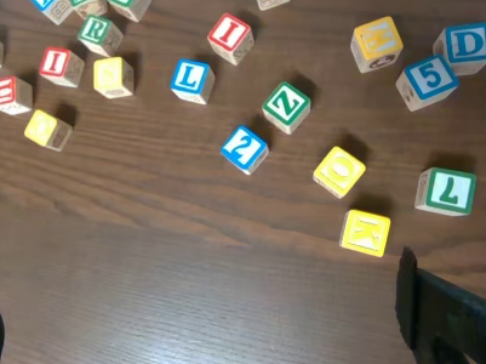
<question>What is the depth value of the blue-framed cube seen at (245,148)? Round it.</question>
<answer>34 cm.</answer>
<question>Where's the yellow cube seen at (339,170) relative to the claw, left or right?</question>
<answer>Right.</answer>
<question>Say whether the green-lettered cube seen at (447,185) is less than 54 cm from the pincer tips.</question>
<answer>Yes.</answer>
<question>Give the horizontal offset in the image from the fingertips to the blue-framed cube seen at (245,148). Round it.</question>
<answer>Right: 5 cm.</answer>
<question>If we only count the gripper's forward direction, how far is the yellow cube seen at (339,170) from the fingertips? Round it.</question>
<answer>21 cm.</answer>
